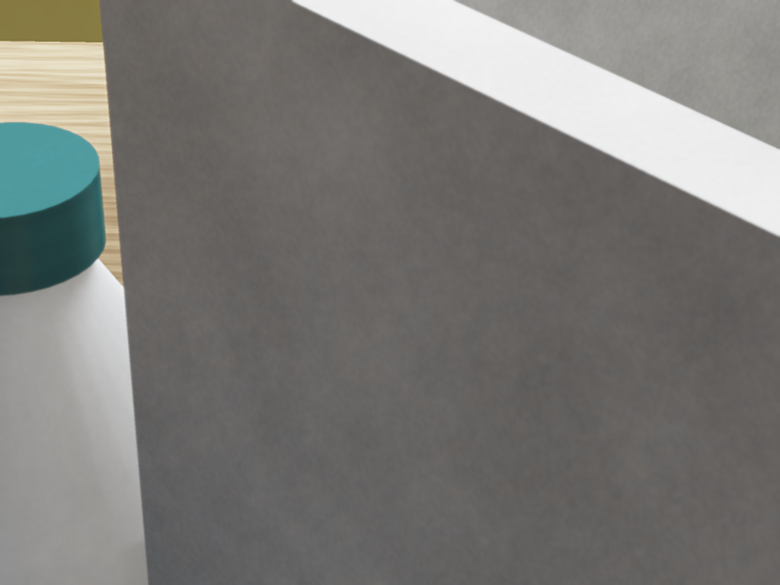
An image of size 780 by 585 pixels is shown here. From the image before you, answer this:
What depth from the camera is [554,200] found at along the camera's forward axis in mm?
327

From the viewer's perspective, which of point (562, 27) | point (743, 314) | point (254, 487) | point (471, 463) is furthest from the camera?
point (562, 27)

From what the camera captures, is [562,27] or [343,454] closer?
[343,454]

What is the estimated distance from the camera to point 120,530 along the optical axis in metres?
0.44

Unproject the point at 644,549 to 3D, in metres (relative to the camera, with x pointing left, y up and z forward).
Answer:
(-0.029, -0.029, 0.338)

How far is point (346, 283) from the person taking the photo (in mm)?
365

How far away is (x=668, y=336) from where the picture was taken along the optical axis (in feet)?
1.05

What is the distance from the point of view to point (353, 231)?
1.179 ft

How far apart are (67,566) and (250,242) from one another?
80 mm

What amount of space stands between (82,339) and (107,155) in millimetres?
353

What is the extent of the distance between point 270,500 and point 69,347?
2.13 inches

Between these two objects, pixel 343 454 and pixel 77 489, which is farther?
pixel 77 489

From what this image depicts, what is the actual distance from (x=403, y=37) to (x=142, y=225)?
0.224 feet

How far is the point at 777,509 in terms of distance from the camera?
1.039 ft

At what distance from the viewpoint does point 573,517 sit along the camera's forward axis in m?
0.35

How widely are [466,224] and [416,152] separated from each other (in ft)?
0.03

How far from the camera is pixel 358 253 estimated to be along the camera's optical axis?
0.36 m

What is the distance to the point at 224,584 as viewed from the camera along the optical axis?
41.6 cm

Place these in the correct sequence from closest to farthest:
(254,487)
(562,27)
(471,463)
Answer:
(471,463)
(254,487)
(562,27)

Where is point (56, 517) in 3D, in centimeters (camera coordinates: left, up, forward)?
(4.9, -3.3, 43.6)

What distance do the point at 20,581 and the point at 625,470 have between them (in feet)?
0.43

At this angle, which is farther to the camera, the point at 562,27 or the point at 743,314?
the point at 562,27

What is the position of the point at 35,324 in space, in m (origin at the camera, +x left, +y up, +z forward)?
(0.052, -0.005, 0.435)
